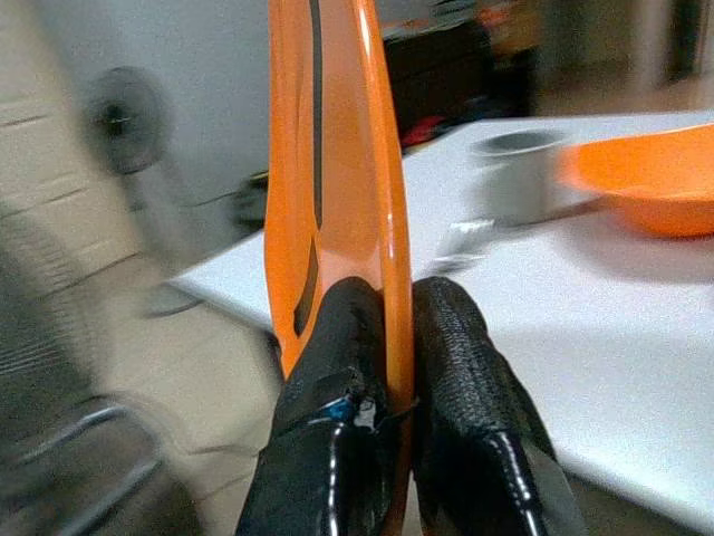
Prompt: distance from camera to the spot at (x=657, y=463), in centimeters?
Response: Approximately 21.9 centimeters.

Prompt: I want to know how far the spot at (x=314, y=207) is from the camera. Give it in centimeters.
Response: Maybe 14.4 centimeters.

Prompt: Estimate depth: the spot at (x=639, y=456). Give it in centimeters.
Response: The camera is 22.4 centimeters from the spot at (x=639, y=456).

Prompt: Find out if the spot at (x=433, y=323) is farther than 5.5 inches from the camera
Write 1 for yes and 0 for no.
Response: 0

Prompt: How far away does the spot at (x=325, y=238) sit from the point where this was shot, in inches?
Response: It's 5.4 inches away.

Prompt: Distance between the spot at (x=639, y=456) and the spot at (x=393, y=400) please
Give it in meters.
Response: I get 0.221 meters.

